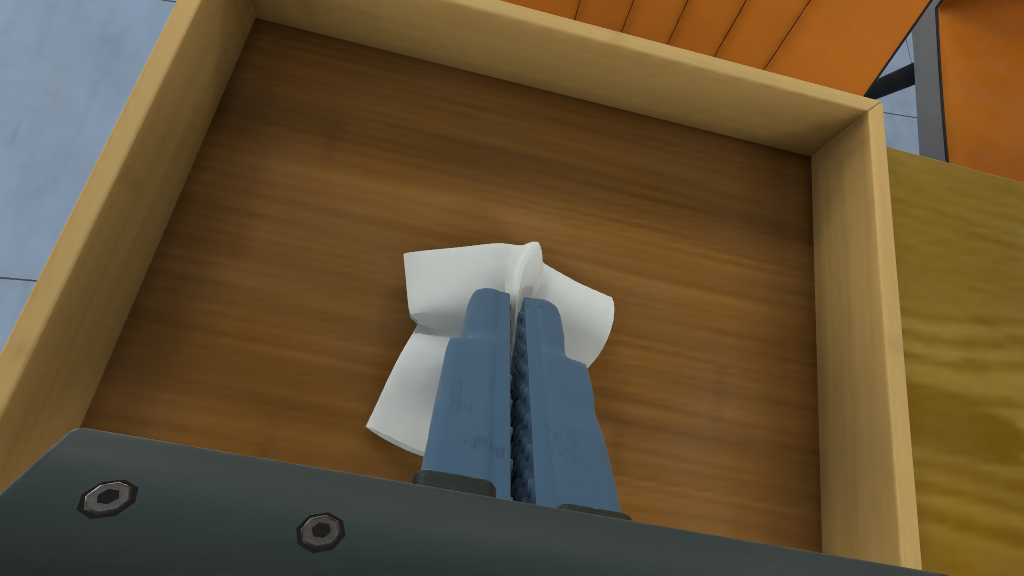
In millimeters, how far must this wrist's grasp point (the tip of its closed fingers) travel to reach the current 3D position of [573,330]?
20

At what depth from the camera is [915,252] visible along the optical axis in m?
0.210

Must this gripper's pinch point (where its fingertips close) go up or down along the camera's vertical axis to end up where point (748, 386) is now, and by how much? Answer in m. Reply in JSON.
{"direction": "down", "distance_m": 0.022}

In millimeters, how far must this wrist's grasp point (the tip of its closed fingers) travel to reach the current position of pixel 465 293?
16

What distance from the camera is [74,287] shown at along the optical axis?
0.425 feet

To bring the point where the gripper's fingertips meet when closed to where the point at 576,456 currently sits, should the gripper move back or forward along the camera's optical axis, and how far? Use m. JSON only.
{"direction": "back", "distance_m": 0.060}

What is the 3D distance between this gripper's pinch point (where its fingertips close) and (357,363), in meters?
0.047

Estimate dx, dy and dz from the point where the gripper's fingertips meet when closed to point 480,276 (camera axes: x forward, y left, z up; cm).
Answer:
(0.8, 0.9, 1.4)

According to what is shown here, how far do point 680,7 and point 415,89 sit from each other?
1.365 feet

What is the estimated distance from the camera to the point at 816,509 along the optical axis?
0.549 feet

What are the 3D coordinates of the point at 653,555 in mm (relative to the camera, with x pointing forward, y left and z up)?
(62, -16, -31)

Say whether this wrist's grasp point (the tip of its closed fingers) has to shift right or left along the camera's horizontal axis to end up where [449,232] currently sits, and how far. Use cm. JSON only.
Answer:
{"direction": "left", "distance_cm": 2.0}

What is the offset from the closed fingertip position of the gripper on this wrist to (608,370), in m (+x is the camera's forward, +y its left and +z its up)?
(0.018, -0.032, -0.016)

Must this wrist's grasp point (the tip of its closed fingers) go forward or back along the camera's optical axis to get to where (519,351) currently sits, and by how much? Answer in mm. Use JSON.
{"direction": "back", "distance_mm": 23}

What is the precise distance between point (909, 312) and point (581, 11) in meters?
0.409

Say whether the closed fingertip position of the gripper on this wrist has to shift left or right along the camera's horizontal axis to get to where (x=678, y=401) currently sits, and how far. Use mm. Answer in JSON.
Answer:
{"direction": "right", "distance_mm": 54}

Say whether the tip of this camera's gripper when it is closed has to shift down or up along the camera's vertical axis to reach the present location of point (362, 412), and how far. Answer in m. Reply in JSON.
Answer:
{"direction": "down", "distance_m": 0.026}

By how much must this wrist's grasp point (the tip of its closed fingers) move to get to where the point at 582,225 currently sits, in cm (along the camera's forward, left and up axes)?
(3.3, -2.5, 3.2)

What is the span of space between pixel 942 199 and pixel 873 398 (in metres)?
0.119

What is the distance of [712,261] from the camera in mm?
189
